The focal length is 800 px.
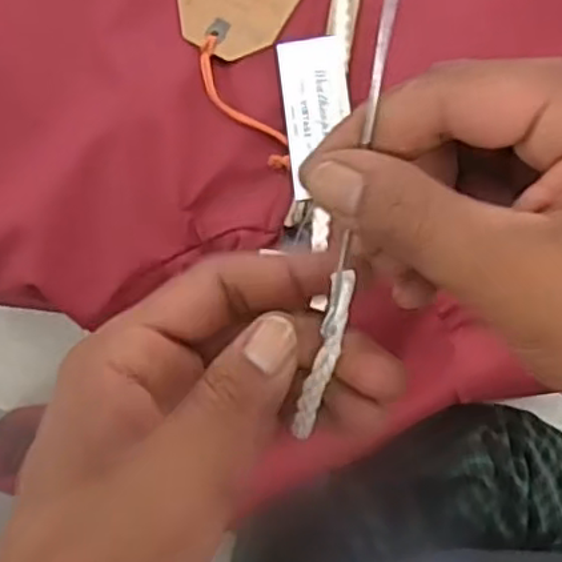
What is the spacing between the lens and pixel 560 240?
0.178m

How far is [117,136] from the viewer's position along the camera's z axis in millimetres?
402

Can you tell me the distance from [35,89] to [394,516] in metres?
0.290

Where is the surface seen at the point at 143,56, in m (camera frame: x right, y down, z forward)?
(-0.068, -0.113, 0.408)

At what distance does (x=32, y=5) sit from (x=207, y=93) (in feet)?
0.315

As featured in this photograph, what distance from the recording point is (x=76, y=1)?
1.345ft

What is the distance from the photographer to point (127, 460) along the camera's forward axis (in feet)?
0.700

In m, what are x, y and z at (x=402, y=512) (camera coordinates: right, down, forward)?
(0.067, 0.127, 0.435)

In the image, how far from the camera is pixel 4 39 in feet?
1.330

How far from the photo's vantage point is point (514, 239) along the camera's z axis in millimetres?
181

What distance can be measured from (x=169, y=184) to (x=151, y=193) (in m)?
0.010

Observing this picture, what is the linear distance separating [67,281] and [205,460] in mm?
217

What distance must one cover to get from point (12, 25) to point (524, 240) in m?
0.316

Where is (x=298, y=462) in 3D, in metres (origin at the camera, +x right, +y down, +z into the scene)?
(0.009, 0.084, 0.369)

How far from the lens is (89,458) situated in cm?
21.5

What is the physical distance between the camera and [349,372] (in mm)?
241

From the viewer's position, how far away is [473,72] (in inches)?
7.40
